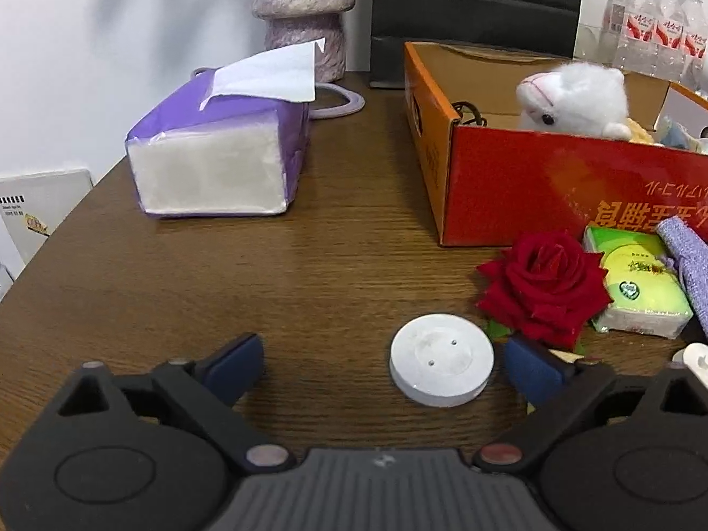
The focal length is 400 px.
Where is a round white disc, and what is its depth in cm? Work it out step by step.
Pixel: (442, 357)
Opposite edges: (390, 358), (493, 362)
Apparent span = √((493 − 390)² + (362 − 358)²) = 103 px
Actual span ≈ 4.0 cm
Distance = focal length × actual span ÷ apparent span = 400 × 4.0 ÷ 103 = 15.5 cm
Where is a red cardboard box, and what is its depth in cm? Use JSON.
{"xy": [496, 181], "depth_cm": 19.0}
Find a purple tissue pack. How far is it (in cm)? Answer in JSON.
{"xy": [231, 157], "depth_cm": 21.2}
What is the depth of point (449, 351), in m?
0.15
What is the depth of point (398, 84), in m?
0.46
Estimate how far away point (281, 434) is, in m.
0.13
